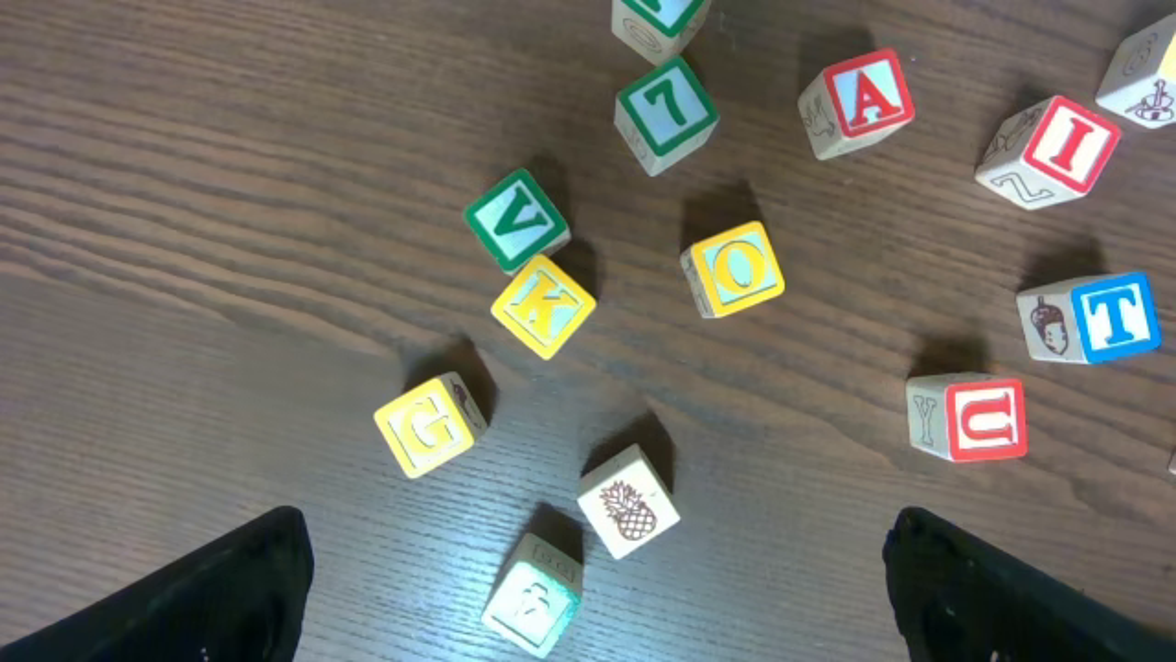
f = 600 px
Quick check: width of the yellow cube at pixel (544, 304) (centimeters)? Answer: 3.1 cm
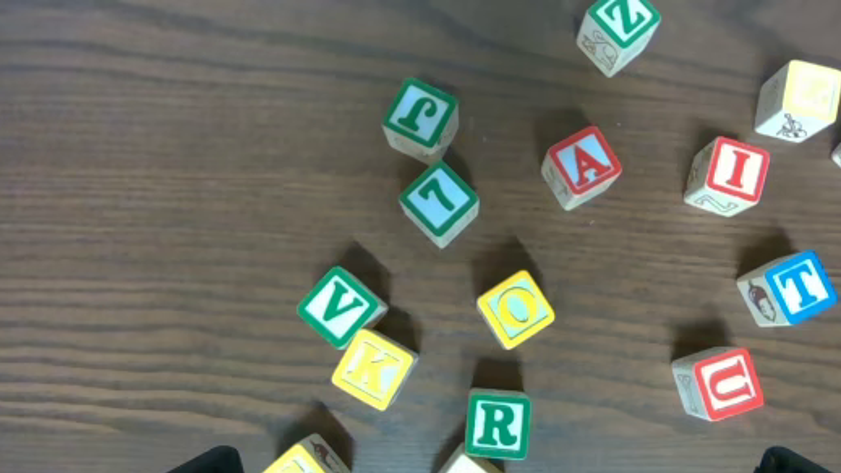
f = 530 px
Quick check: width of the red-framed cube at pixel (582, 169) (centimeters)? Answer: 3.6 cm
